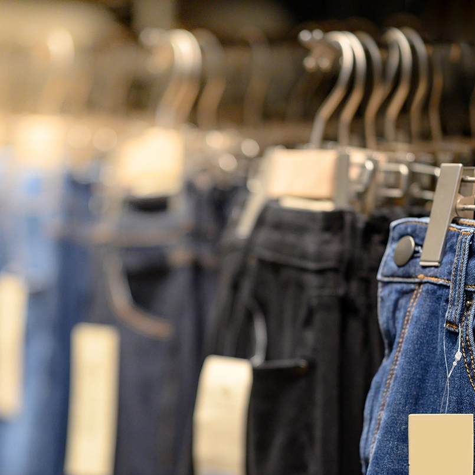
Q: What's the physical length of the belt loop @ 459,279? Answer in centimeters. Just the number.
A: 5.0
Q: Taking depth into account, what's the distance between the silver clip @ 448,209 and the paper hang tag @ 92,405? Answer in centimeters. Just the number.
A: 41.2
